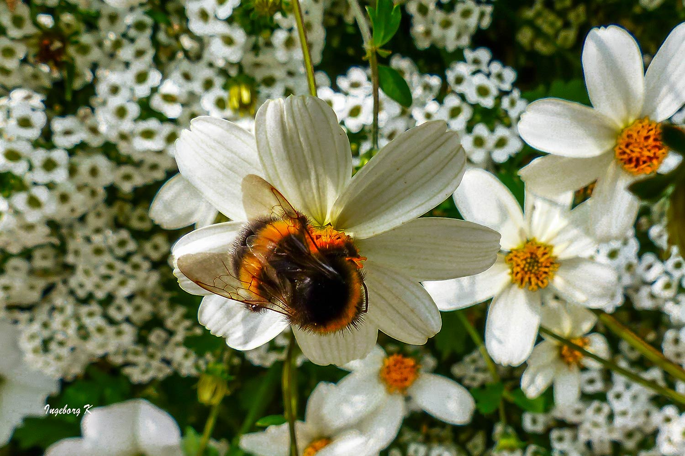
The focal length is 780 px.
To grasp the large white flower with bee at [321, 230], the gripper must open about 4 centimetres.
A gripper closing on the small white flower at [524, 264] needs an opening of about 3 centimetres.
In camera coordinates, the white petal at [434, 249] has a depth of 10 centimetres.
